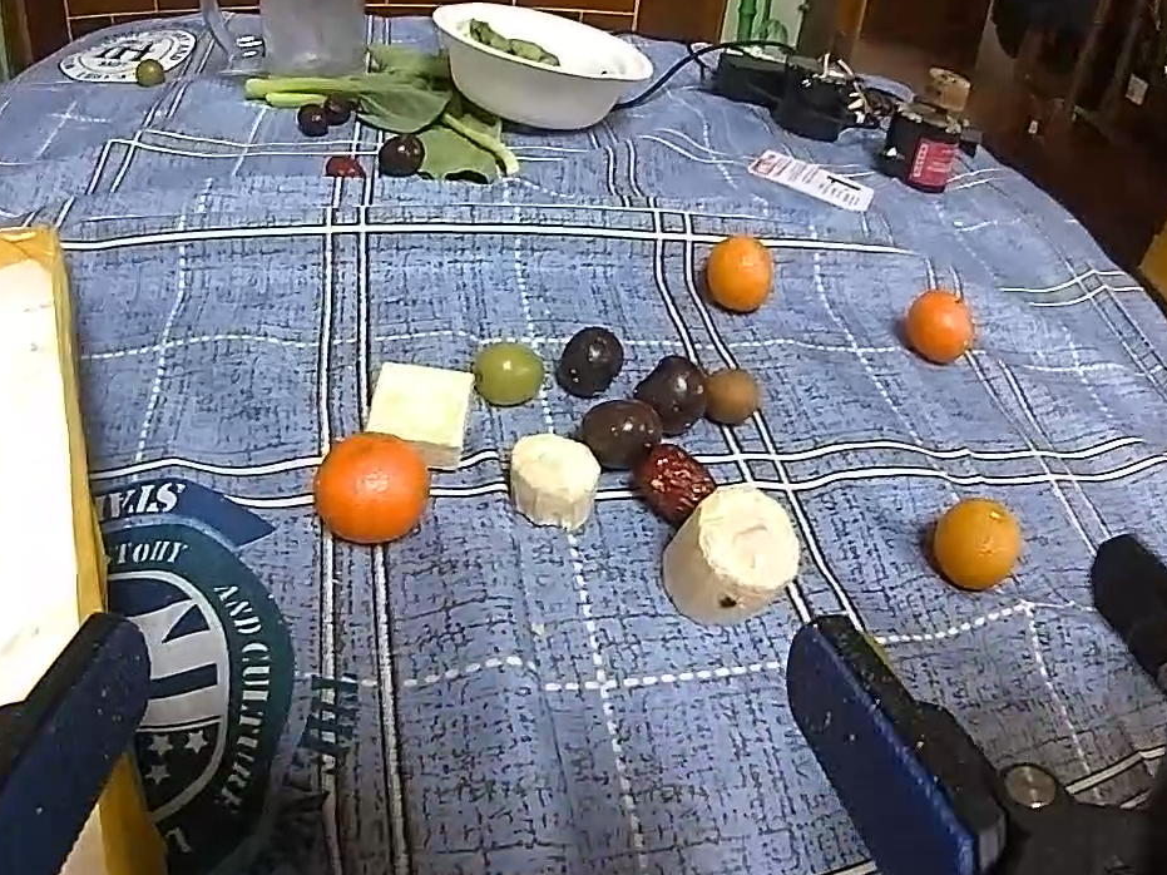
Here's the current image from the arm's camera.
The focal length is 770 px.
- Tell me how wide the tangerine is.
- To fit around the tangerine, the fingers should spread 3.5 centimetres.
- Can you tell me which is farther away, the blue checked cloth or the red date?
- For the blue checked cloth versus the red date, the deeper object is the red date.
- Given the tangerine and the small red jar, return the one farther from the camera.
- Of the tangerine and the small red jar, the more distant from the viewpoint is the small red jar.
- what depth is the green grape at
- The range from the camera to the green grape is 28.2 centimetres.
